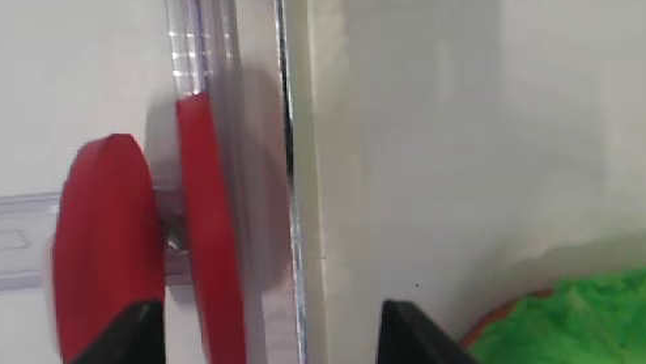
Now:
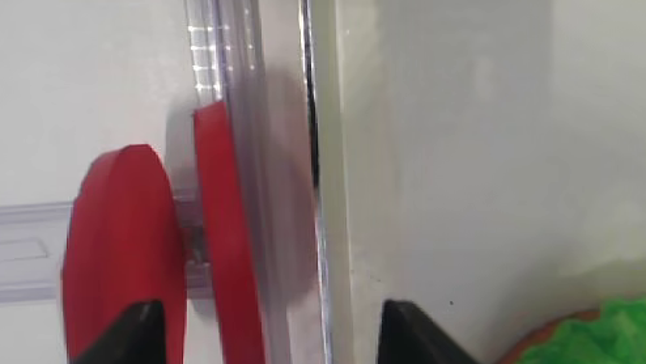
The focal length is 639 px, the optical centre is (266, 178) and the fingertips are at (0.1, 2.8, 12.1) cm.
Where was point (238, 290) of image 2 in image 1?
[218, 277]
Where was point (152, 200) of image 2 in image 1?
[133, 190]
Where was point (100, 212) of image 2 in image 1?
[86, 201]
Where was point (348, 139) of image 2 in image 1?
[320, 132]
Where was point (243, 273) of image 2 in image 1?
[225, 260]
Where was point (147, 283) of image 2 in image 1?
[129, 272]
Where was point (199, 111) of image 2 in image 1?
[181, 102]
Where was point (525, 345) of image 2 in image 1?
[485, 322]
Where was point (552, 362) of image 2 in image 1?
[510, 337]
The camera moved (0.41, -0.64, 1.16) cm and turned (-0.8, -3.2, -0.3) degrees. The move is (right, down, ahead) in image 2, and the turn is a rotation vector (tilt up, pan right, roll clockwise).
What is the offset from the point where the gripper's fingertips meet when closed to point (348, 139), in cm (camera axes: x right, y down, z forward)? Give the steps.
In image 1: (320, 132)
Lens distortion: small
With the camera's turn undone = (320, 132) rotated by (0.8, 3.2, 0.3) degrees = (356, 123)
Shift in y = 123 − 139 = -16 px
Pixels from centre = 123 − 178 = -55 px
Depth = (focal length × move down − pixels from centre × move ahead) ÷ shift = (639 × (-0.64) − (-55) × 1.16) ÷ (-16) = (-408.96 − (-63.8)) ÷ (-16) = -345.16 ÷ (-16) = 21.6 cm
Right of the camera = (x − centre x) × depth ÷ focal length = (348 − 266) × 21.6 ÷ 639 = 2.8 cm
Down from the camera = (y − centre y) × depth ÷ focal length = (139 − 178) × 21.6 ÷ 639 = -1.3 cm
Offset = (right, down, depth) − fingertips = (2.8, -1.3, 21.6) − (0.1, 2.8, 12.1) = (2.7, -4.1, 9.5) cm
If I closed now, would that point be between the fingertips? no
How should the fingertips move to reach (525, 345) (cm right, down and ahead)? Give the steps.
In image 1: (485, 322)
Lens distortion: small
With the camera's turn undone = (485, 322) rotated by (0.8, 3.2, 0.3) degrees = (524, 317)
Shift in y = 317 − 345 = -28 px
Pixels from centre = 317 − 178 = 139 px
Depth = (focal length × move down − pixels from centre × move ahead) ÷ shift = (639 × (-0.64) − 139 × 1.16) ÷ (-28) = (-408.96 − 161.24) ÷ (-28) = -570.2 ÷ (-28) = 20.4 cm
Right of the camera = (x − centre x) × depth ÷ focal length = (525 − 266) × 20.4 ÷ 639 = 8.3 cm
Down from the camera = (y − centre y) × depth ÷ focal length = (345 − 178) × 20.4 ÷ 639 = 5.3 cm
Offset = (right, down, depth) − fingertips = (8.3, 5.3, 20.4) − (0.1, 2.8, 12.1) = (8.2, 2.5, 8.3) cm
If I closed now, would that point be between the fingertips? no
